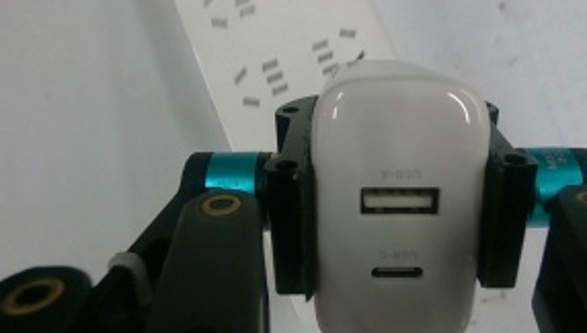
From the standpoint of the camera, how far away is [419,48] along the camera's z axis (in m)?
0.234

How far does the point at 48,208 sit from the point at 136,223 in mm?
46

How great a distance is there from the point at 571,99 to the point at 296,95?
0.147 meters

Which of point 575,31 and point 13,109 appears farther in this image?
point 13,109

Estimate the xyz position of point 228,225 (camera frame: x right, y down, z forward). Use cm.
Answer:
(-1.0, 0.9, 7.3)

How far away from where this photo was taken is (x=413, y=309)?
9.3 cm

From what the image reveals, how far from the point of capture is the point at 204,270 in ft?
0.206

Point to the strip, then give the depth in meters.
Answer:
[265, 25], 0.212 meters

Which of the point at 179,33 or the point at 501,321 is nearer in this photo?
the point at 501,321

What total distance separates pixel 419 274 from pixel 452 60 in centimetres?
17.2

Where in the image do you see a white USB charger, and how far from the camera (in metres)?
[399, 206], 0.088 metres

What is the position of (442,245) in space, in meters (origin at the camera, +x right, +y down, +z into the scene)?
(0.031, 0.016, 0.089)

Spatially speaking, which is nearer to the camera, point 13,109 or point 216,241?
point 216,241

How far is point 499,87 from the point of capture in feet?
0.742

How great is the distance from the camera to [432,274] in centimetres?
9.1

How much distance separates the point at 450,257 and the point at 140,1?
22.8 centimetres

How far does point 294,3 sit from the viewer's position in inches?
8.37

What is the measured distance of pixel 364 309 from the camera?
95 millimetres

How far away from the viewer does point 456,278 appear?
91 millimetres
